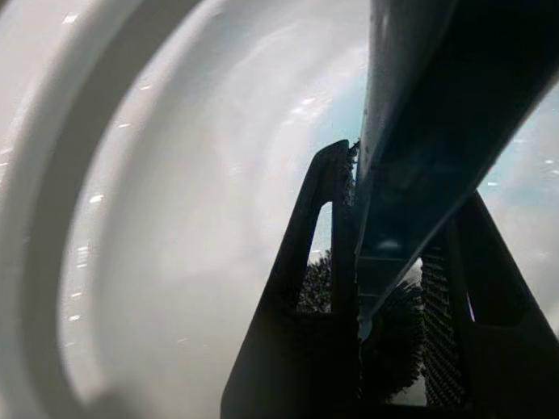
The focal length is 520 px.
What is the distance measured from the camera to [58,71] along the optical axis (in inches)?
9.73

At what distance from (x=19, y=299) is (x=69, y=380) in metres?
0.046

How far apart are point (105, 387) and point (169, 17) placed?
7.49 inches

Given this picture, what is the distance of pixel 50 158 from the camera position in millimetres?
261

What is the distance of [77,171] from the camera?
10.99 inches

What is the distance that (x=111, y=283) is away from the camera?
284 mm

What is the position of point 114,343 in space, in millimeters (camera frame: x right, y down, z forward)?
(-81, 66, 274)

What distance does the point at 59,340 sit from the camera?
0.268 metres

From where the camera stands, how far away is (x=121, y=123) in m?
0.292

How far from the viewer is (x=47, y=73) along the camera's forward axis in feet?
0.799

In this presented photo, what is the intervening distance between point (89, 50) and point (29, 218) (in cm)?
8.3

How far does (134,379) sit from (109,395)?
0.013m

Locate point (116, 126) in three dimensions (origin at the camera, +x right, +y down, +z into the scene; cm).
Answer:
(-8.6, -4.5, 29.1)

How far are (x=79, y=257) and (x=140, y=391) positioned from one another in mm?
74

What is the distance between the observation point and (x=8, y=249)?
0.804 feet

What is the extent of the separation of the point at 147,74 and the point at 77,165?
0.062 meters

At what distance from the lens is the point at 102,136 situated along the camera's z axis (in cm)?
28.9

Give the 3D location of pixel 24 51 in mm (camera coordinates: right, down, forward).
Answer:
(-111, -70, 243)
